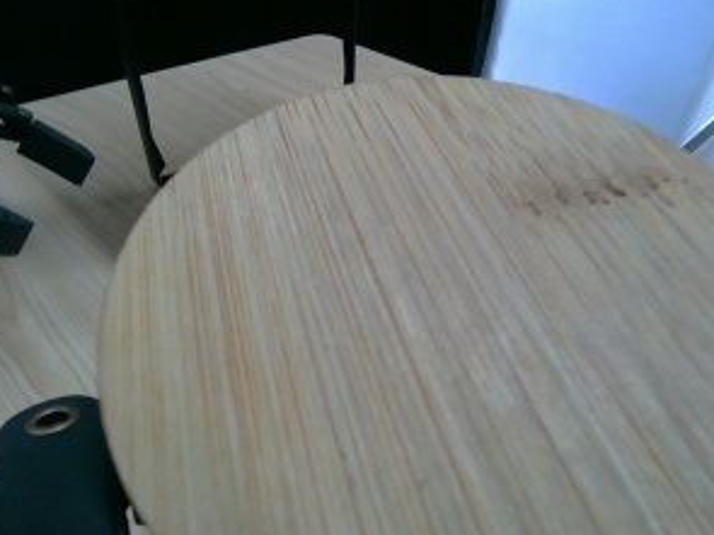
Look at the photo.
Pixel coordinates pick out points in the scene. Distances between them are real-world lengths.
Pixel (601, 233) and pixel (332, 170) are forty-two millimetres apart.
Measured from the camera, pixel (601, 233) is seventy-three millimetres away.
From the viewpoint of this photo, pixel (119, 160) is four hundred forty-three millimetres away.
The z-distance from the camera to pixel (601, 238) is seventy-two millimetres.
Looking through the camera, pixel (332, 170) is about eighty-five millimetres away.
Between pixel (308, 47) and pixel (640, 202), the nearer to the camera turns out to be pixel (640, 202).
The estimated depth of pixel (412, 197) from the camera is eighty millimetres.
